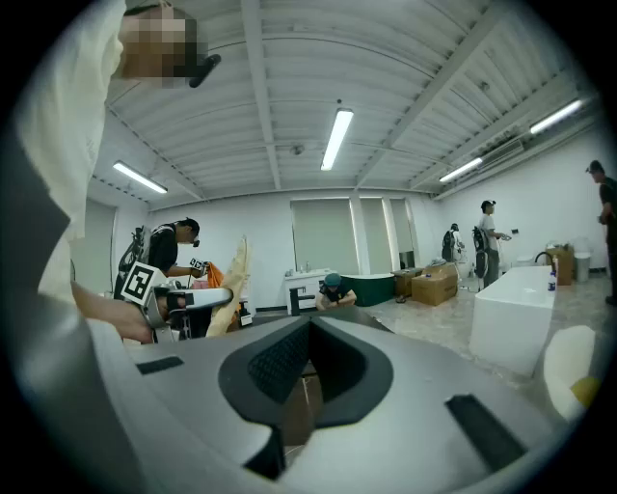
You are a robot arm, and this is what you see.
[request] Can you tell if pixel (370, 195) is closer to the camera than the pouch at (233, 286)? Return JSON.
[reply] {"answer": false}
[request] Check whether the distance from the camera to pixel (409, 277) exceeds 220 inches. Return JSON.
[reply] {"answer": false}
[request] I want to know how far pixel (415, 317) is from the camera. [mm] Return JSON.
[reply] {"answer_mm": 1829}
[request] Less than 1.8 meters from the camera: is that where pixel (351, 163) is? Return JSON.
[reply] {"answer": false}
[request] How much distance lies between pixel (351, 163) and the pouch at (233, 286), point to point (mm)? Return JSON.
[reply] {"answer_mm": 3308}
